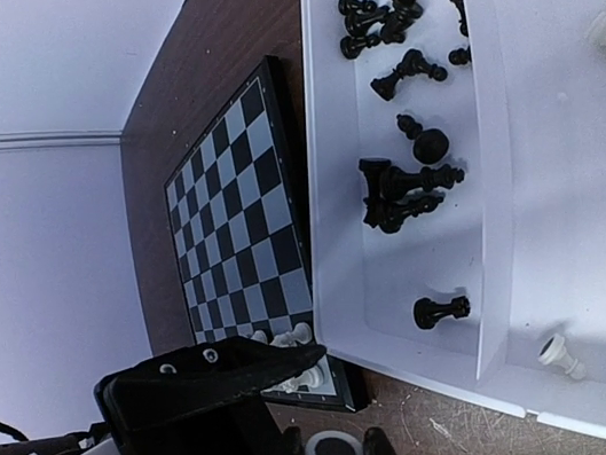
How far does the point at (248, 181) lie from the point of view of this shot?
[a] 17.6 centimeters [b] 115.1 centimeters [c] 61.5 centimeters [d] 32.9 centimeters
[d]
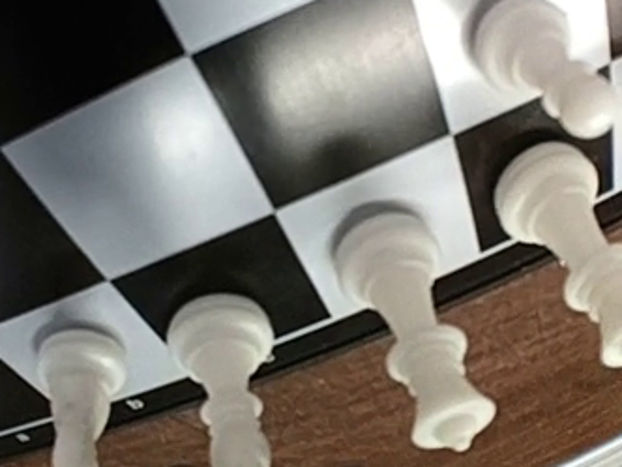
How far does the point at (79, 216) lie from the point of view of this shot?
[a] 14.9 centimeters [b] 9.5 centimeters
[b]
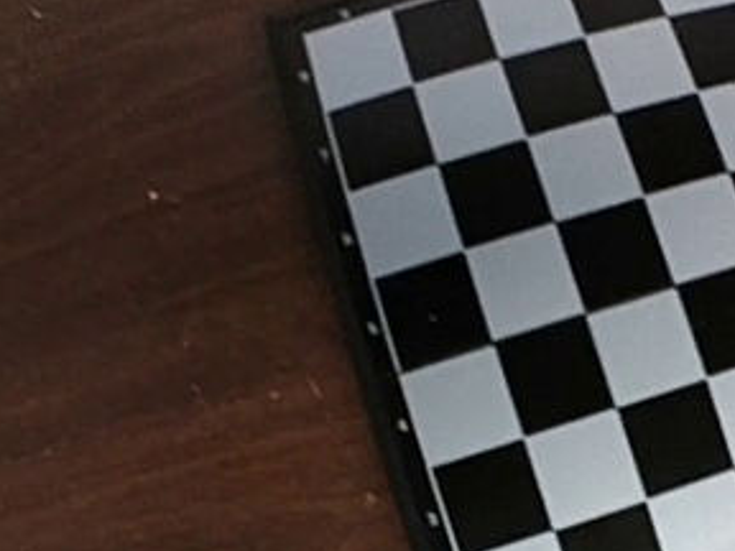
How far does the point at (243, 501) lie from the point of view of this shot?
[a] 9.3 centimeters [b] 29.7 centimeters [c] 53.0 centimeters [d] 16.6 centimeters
[b]
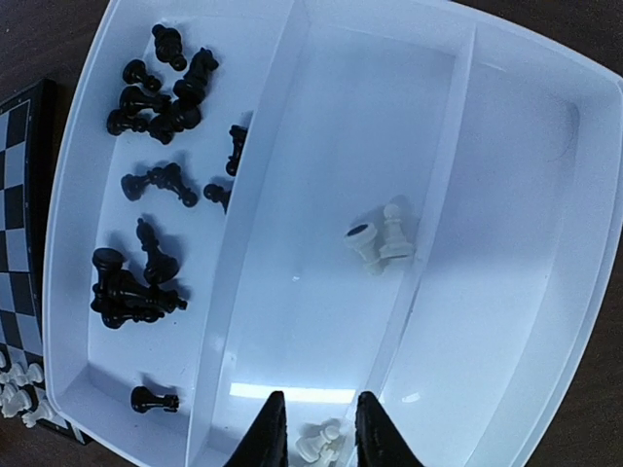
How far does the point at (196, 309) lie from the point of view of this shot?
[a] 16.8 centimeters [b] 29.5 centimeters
[a]
